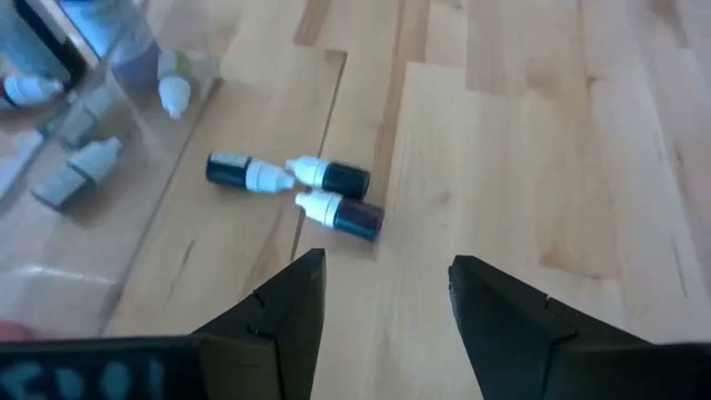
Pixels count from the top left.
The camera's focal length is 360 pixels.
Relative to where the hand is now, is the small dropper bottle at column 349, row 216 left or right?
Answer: Easy: left.
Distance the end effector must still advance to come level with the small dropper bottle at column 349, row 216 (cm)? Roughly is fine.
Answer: About 8 centimeters, forward only.
